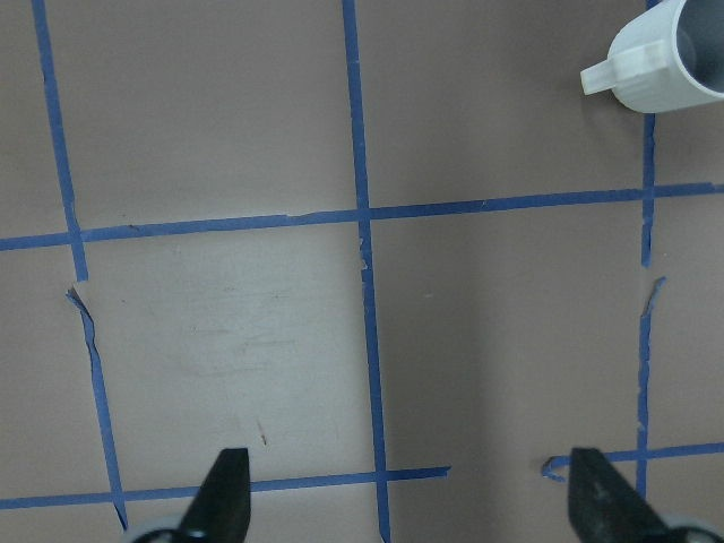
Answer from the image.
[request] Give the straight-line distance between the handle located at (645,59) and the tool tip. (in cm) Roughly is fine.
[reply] Around 32 cm.
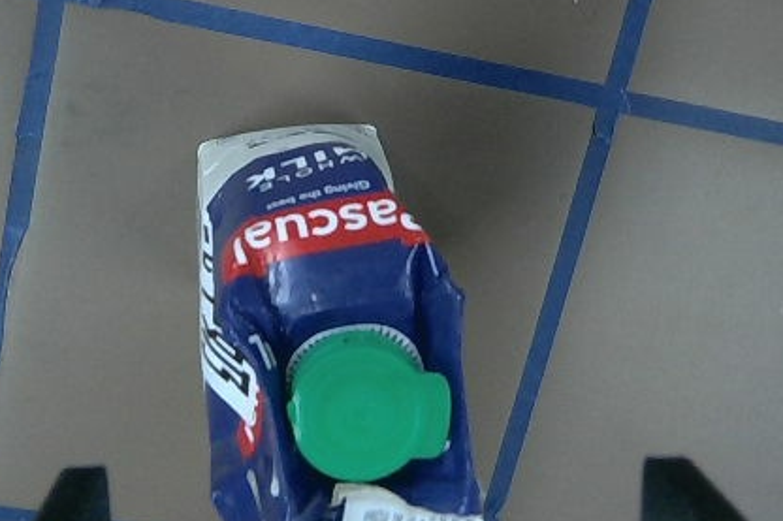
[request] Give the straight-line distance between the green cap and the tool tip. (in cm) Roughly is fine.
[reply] Around 3 cm.
